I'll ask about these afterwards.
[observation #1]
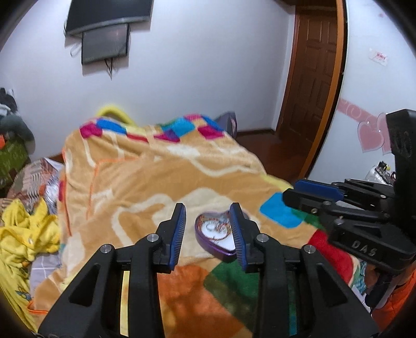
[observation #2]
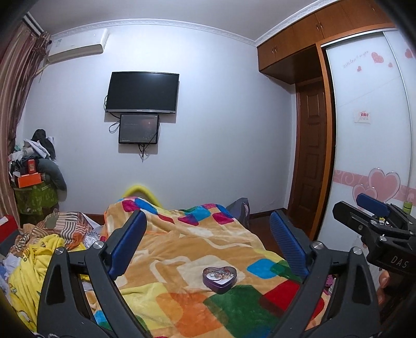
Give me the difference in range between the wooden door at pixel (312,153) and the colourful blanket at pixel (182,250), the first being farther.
approx. 4.2 ft
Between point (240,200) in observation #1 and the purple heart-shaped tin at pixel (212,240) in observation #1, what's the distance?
approx. 0.4 ft
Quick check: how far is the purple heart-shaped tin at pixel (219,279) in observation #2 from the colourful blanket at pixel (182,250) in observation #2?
approx. 0.6 ft
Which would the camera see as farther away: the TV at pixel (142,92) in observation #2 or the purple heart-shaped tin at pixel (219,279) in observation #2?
the TV
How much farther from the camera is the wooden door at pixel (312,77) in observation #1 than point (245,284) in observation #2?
3.3 ft
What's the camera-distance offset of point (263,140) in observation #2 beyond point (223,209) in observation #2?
approx. 3.1 ft
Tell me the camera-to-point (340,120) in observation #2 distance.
approx. 3.0 ft
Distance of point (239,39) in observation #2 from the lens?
approx. 5.4 ft
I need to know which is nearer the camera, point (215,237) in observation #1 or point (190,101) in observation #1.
point (215,237) in observation #1
